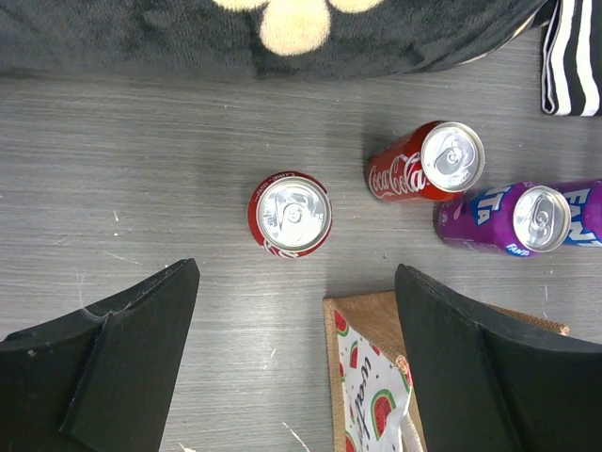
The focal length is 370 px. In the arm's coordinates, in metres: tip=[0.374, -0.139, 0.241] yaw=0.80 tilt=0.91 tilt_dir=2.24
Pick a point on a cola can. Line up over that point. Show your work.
Cola can: at (289, 204)
Going straight down, the gripper lands at: (269, 253)
Error right in the image ~ 0.013 m
Error up in the image ~ 0.036 m
Image right, in the arm's axes = (cos(yaw), sin(yaw)) = (cos(0.80), sin(0.80)) = (0.697, 0.717)
Image up, in the arm's axes = (-sin(yaw), cos(yaw)) = (-0.717, 0.697)
Move = error right * image right + error up * image up = 0.013 * (0.697, 0.717) + 0.036 * (-0.717, 0.697) = (-0.017, 0.034) m
Goal = tip + move = (0.374, -0.139) + (-0.017, 0.034) = (0.357, -0.105) m
Length of the move = sqrt((-0.017)**2 + 0.034**2) = 0.038 m
Lined up already (within 0.02 m)? 0.038 >= 0.02, so no
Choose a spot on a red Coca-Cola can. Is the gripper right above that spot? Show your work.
Red Coca-Cola can: at (434, 164)
Going straight down, the gripper lands at: (269, 253)
Error right in the image ~ 0.123 m
Error up in the image ~ 0.069 m
Image right, in the arm's axes = (cos(yaw), sin(yaw)) = (cos(0.80), sin(0.80)) = (0.697, 0.717)
Image up, in the arm's axes = (-sin(yaw), cos(yaw)) = (-0.717, 0.697)
Move = error right * image right + error up * image up = 0.123 * (0.697, 0.717) + 0.069 * (-0.717, 0.697) = (0.036, 0.136) m
Goal = tip + move = (0.374, -0.139) + (0.036, 0.136) = (0.410, -0.003) m
Length of the move = sqrt(0.036**2 + 0.136**2) = 0.141 m
Lined up (within 0.02 m)? 0.141 >= 0.02, so no
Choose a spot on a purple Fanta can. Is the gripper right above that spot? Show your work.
Purple Fanta can: at (521, 220)
Going straight down, the gripper lands at: (269, 253)
Error right in the image ~ 0.201 m
Error up in the image ~ 0.027 m
Image right, in the arm's axes = (cos(yaw), sin(yaw)) = (cos(0.80), sin(0.80)) = (0.697, 0.717)
Image up, in the arm's axes = (-sin(yaw), cos(yaw)) = (-0.717, 0.697)
Move = error right * image right + error up * image up = 0.201 * (0.697, 0.717) + 0.027 * (-0.717, 0.697) = (0.121, 0.163) m
Goal = tip + move = (0.374, -0.139) + (0.121, 0.163) = (0.495, 0.024) m
Length of the move = sqrt(0.121**2 + 0.163**2) = 0.203 m
Lined up (within 0.02 m)? 0.203 >= 0.02, so no
